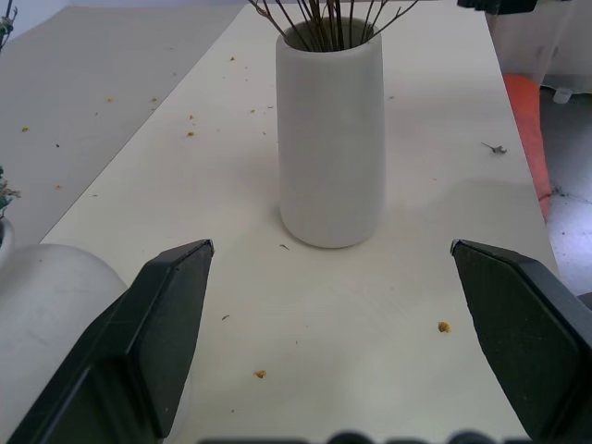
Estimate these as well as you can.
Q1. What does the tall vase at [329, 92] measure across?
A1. 6.9 centimetres.

